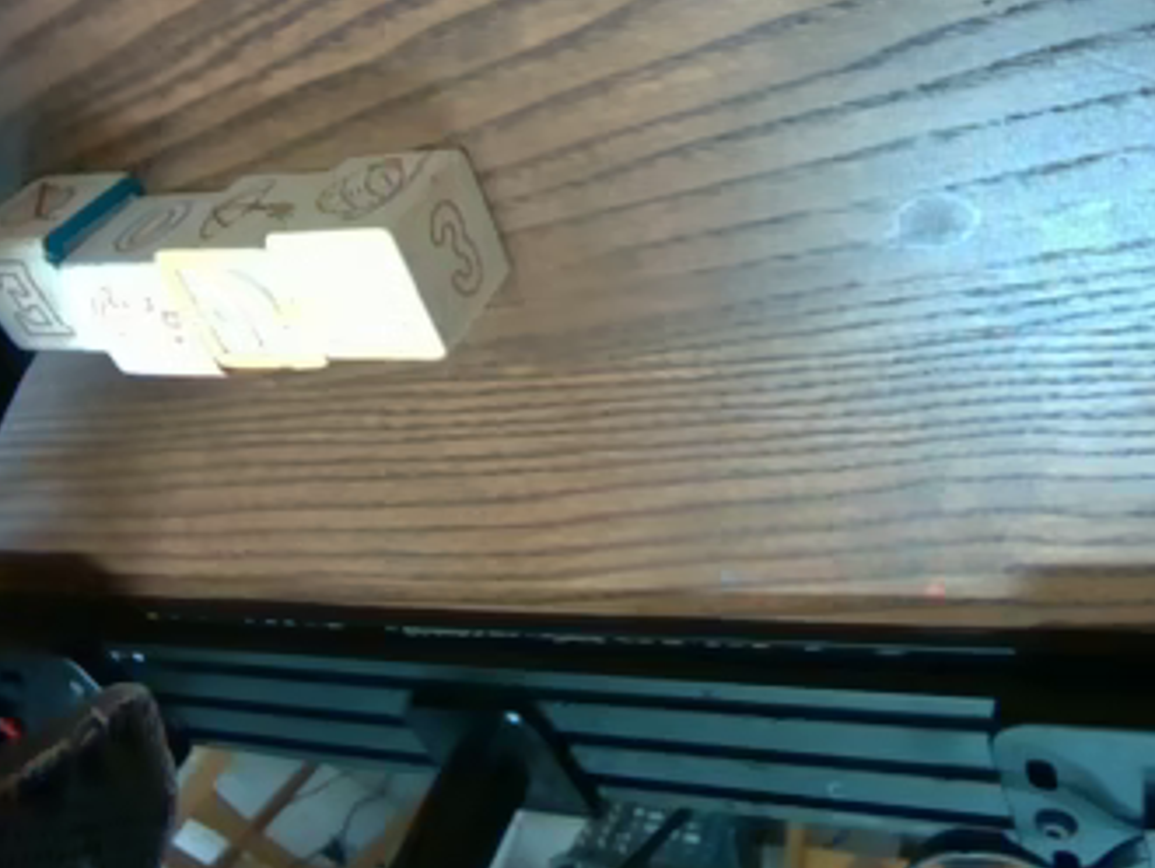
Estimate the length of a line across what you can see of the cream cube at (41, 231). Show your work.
Real size ~ 3.9 cm
Endpoints: (12, 337), (57, 175)
Apparent size = sqrt((57 - 12)**2 + (337 - 175)**2) = 168 px
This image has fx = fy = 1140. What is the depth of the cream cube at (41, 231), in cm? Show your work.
Distance from the camera = focal length * real size / apparent size = 1140 * 3.9 / 168 = 26.5 cm
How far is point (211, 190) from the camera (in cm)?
25.4
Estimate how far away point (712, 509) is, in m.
0.267
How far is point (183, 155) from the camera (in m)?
0.249
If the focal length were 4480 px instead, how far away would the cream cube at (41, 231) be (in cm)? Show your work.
Distance from the camera = focal length * real size / apparent size = 4480 * 3.9 / 168 = 104.0 cm
